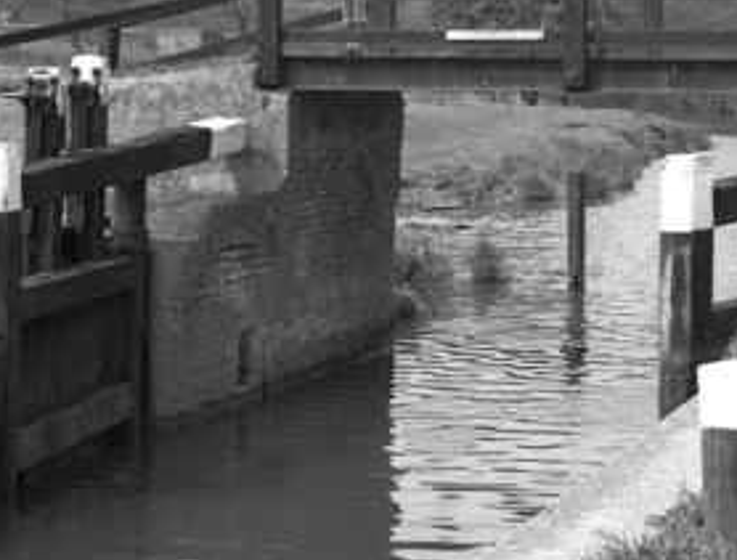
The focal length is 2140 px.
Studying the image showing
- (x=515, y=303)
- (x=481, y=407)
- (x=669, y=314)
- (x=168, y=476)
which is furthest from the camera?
(x=515, y=303)

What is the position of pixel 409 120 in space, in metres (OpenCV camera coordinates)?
(0.78, -3.00, 40.39)

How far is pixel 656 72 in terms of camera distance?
15962 mm

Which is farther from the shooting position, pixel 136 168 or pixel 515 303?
pixel 515 303

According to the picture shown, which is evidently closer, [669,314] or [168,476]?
[669,314]

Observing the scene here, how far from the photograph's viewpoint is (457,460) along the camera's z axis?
559 inches

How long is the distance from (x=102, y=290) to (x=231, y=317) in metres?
2.37

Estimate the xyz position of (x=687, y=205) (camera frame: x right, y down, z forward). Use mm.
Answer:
(1710, -398, 11406)

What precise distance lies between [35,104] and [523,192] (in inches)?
812

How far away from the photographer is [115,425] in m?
14.6

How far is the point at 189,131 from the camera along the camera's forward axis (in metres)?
15.8

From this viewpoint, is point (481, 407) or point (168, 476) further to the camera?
point (481, 407)

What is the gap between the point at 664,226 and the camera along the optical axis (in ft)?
38.1

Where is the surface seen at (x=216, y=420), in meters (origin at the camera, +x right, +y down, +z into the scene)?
(-1.13, 1.05, 16.05)

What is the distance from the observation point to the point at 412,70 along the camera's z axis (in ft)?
54.0

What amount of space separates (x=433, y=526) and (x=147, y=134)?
5.73 metres

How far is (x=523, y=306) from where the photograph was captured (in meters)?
22.1

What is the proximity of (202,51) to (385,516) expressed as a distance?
19.8 ft

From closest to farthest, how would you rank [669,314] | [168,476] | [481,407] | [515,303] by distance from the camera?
[669,314] → [168,476] → [481,407] → [515,303]

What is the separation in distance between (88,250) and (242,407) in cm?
260

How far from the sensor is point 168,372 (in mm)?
15401

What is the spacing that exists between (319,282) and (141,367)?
3360mm

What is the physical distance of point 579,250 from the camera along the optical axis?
2354 cm
